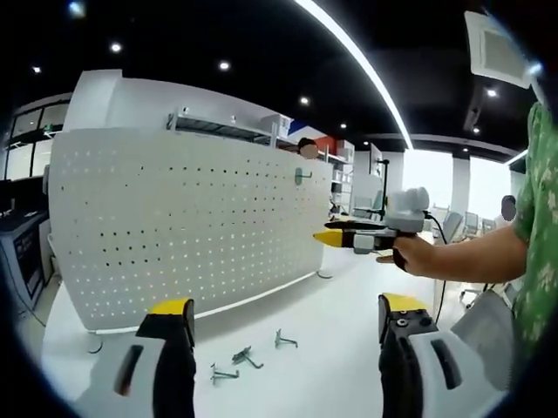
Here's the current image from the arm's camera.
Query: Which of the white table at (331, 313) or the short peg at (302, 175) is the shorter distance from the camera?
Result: The white table
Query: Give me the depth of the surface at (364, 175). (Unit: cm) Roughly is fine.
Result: Roughly 546 cm
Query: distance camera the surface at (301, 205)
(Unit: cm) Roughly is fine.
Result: Roughly 49 cm
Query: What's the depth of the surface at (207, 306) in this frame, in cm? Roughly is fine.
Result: Roughly 34 cm
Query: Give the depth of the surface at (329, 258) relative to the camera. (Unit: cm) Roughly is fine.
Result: Roughly 76 cm
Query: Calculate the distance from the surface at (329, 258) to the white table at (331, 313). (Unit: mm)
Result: Roughly 382 mm
